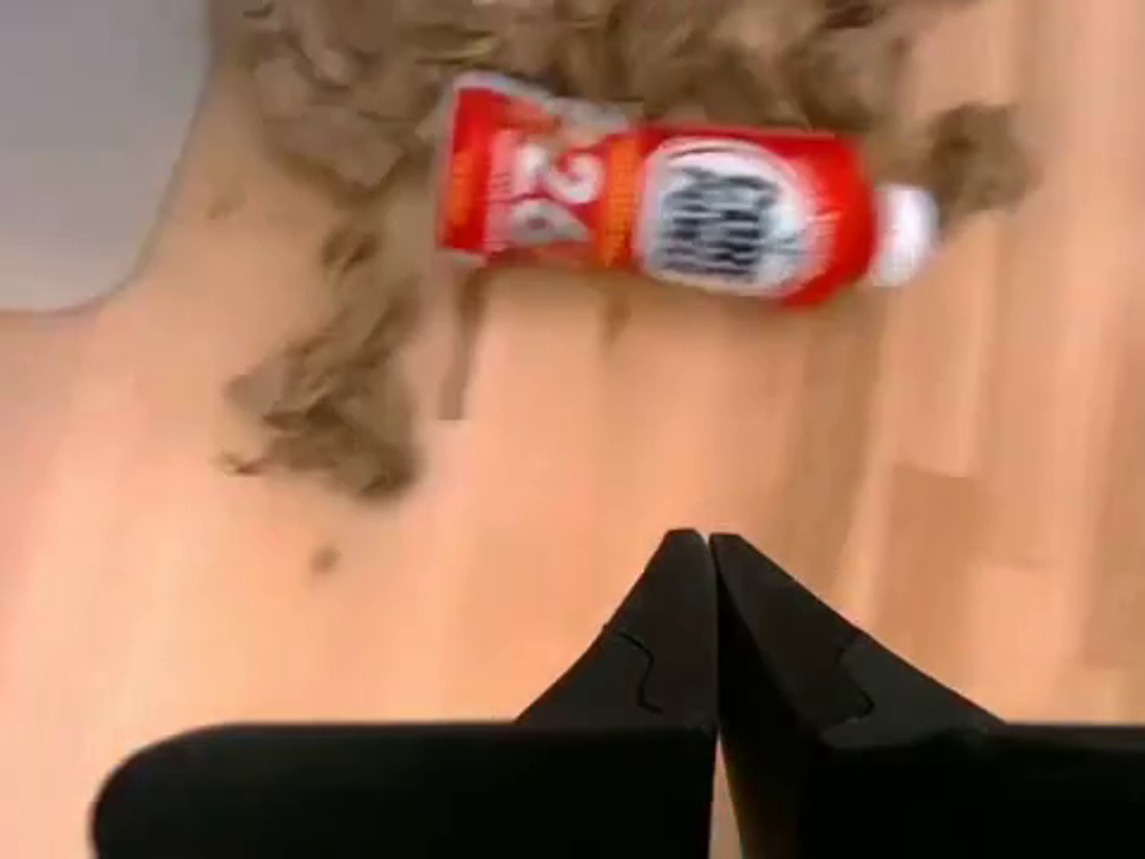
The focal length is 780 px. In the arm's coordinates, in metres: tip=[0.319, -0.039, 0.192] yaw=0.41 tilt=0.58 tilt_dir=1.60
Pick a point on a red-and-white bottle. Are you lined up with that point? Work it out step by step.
Red-and-white bottle: at (681, 213)
Where the gripper would land: (555, 578)
Gap right in the picture ≈ 0.033 m
Gap up in the picture ≈ 0.126 m
Picture right, in the arm's axes = (cos(yaw), sin(yaw)) = (cos(0.41), sin(0.41)) = (0.917, 0.399)
Picture up, in the arm's axes = (-sin(yaw), cos(yaw)) = (-0.399, 0.917)
Move = gap right × picture right + gap up × picture up = 0.033 × (0.917, 0.399) + 0.126 × (-0.399, 0.917) = (-0.020, 0.129) m
Goal = tip + move = (0.319, -0.039) + (-0.020, 0.129) = (0.299, 0.090) m
Distance to move = √((-0.020)² + 0.129²) = 0.131 m
Lined up (within 0.02 m)? 0.131 ≥ 0.02, so no
